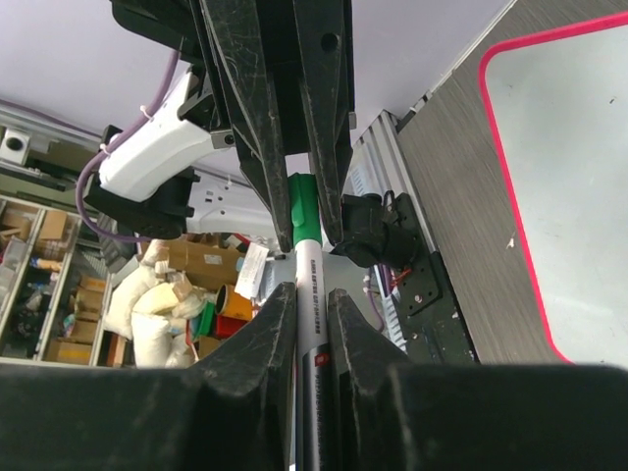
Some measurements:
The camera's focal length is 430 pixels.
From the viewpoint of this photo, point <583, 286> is 31.9 cm away.
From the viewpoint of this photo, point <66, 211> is 376.7 cm away.
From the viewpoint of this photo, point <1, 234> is 346.6 cm away.
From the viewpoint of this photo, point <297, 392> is 11.2 cm away.
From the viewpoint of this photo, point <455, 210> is 59.9 cm away.
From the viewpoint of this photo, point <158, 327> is 291.9 cm away.
